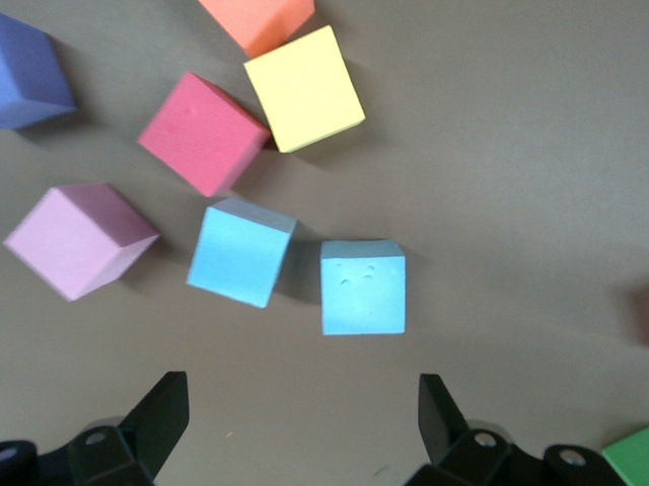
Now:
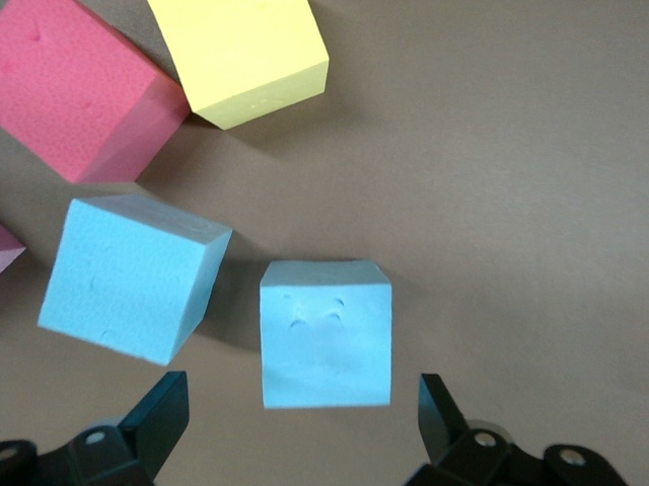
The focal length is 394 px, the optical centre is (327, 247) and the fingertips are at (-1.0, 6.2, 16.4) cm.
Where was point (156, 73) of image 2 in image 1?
[258, 129]
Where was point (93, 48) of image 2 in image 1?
[222, 116]
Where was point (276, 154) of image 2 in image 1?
[325, 167]
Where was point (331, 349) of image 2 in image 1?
[366, 298]
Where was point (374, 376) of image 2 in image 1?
[394, 316]
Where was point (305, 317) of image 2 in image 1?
[350, 277]
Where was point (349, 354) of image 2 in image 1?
[377, 302]
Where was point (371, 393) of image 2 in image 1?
[392, 326]
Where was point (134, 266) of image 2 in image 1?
[244, 247]
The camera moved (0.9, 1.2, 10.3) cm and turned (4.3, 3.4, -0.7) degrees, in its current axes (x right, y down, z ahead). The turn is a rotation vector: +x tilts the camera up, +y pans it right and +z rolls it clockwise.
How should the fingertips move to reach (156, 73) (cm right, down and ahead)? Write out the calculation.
In image 1: (258, 129)
Lens distortion: small
With the camera's turn undone = (258, 129) rotated by (-4.3, -3.4, 0.7) degrees = (236, 158)
Parallax in y = 158 - 73 = 85 px
Pixels from centre = 158 - 247 = -89 px
Depth = (focal length * move down - pixels from centre * move ahead) / parallax = (394 * 1.2 - (-89) * 10.3) / 85 = (472.8 - (-916.7)) / 85 = 1389.5 / 85 = 16.3 cm
Right of the camera = (x - centre x) * depth / focal length = (156 - 327) * 16.3 / 394 = -7.1 cm
Down from the camera = (y - centre y) * depth / focal length = (73 - 247) * 16.3 / 394 = -7.2 cm
From the fingertips = (right, down, depth) - fingertips = (-7.1, -7.2, 16.3) - (-1.0, 6.2, 16.4) = (-6.1, -13.4, -0.1) cm
Between the fingers? no
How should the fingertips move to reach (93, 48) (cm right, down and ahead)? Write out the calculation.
In image 1: (222, 116)
Lens distortion: small
With the camera's turn undone = (222, 116) rotated by (-4.3, -3.4, 0.7) degrees = (201, 145)
Parallax in x = 201 - 93 = 108 px
Pixels from centre = 201 - 327 = -126 px
Depth = (focal length * move right - pixels from centre * move ahead) / parallax = (394 * 0.9 - (-126) * 10.3) / 108 = (354.6 - (-1297.8)) / 108 = 1652.4 / 108 = 15.3 cm
Right of the camera: about -9.2 cm
Down from the camera: about -7.8 cm
From the fingertips = (right, down, depth) - fingertips = (-9.2, -7.8, 15.3) - (-1.0, 6.2, 16.4) = (-8.2, -14.0, -1.1) cm
Between the fingers? no
